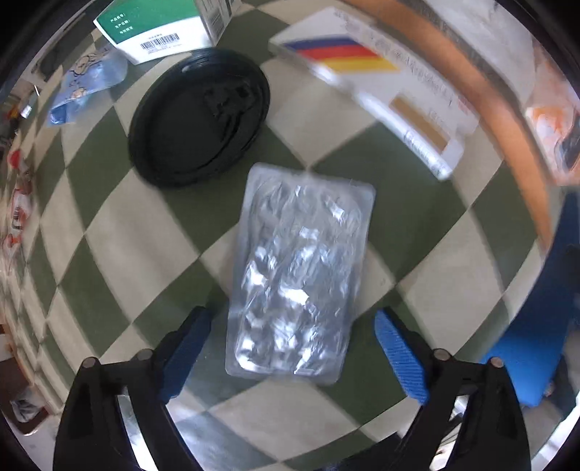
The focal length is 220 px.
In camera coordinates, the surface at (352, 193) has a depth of 123 millimeters.
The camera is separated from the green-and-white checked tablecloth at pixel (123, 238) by 121 millimeters.
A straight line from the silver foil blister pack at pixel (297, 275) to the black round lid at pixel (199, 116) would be 118 millimeters long.
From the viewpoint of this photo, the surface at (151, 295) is 123 millimeters away.
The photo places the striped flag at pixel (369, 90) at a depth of 117 millimeters.
